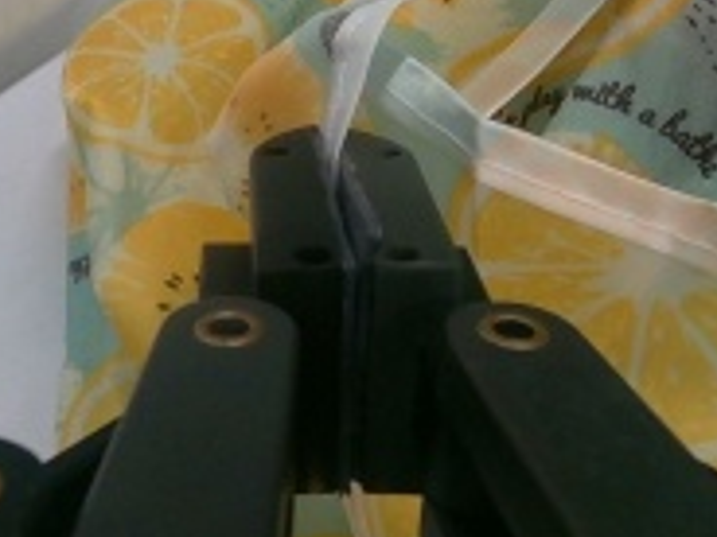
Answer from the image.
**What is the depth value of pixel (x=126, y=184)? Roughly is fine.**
0.14 meters.

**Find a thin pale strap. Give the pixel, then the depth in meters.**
(x=340, y=95), 0.12 meters

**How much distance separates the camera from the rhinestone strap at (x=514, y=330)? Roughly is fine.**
Not found.

